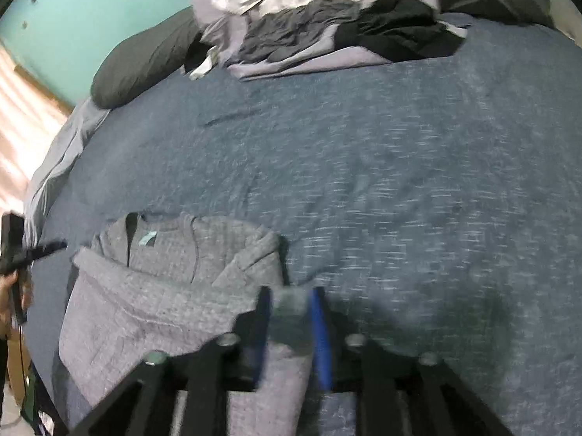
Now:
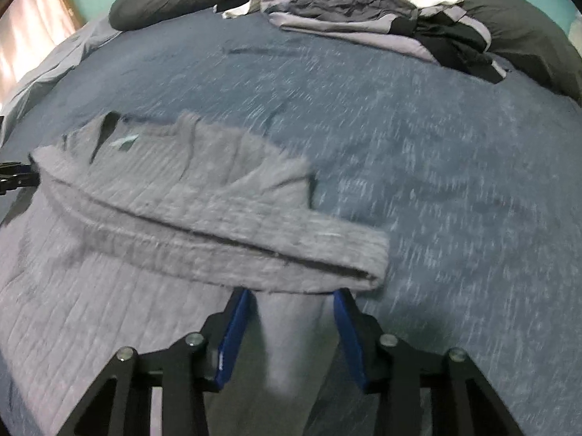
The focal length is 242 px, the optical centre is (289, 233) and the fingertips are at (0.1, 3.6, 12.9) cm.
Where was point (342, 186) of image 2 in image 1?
[306, 246]
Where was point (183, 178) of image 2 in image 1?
[198, 265]
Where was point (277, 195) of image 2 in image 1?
[254, 271]
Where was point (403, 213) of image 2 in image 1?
[360, 253]
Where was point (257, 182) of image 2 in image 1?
[238, 265]
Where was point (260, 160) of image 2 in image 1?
[244, 239]
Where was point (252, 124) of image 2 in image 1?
[234, 207]
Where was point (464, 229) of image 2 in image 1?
[420, 249]
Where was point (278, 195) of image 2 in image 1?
[255, 271]
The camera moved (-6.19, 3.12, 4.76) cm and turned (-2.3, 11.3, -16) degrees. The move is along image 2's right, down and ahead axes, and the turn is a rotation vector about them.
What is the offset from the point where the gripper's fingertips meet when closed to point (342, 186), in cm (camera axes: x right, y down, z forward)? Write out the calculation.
In image 1: (306, 246)
Lens distortion: small
Without the rotation = (306, 246) rotated by (2.3, -11.3, 16) degrees = (256, 234)
Shift in x = 256 − 342 = -86 px
Pixels from centre = 256 − 289 = -33 px
Depth = (focal length × move right − pixels from centre × move ahead) ÷ shift = (242 × (-6.19) − (-33) × 4.76) ÷ (-86) = (-1497.98 − (-157.08)) ÷ (-86) = -1340.9 ÷ (-86) = 15.6 cm
Right of the camera ≈ 3.5 cm
Down from the camera ≈ -3.2 cm
From the fingertips = (right, down, depth) − fingertips = (3.5, -3.2, 15.6) − (0.1, 3.6, 12.9) = (3.4, -6.8, 2.7) cm
If I closed now, would that point be between the fingertips? no
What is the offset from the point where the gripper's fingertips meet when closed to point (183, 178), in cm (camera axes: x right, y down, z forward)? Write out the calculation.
In image 1: (198, 265)
Lens distortion: small
Without the rotation = (198, 265) rotated by (2.3, -11.3, 16) degrees = (135, 222)
Shift in x = 135 − 183 = -48 px
Pixels from centre = 135 − 289 = -154 px
Depth = (focal length × move right − pixels from centre × move ahead) ÷ shift = (242 × (-6.19) − (-154) × 4.76) ÷ (-48) = (-1497.98 − (-733.04)) ÷ (-48) = -764.94 ÷ (-48) = 15.9 cm
Right of the camera ≈ -7.7 cm
Down from the camera ≈ -4.0 cm
From the fingertips = (right, down, depth) − fingertips = (-7.7, -4.0, 15.9) − (0.1, 3.6, 12.9) = (-7.8, -7.6, 3.0) cm
If I closed now, would that point be between the fingertips? no
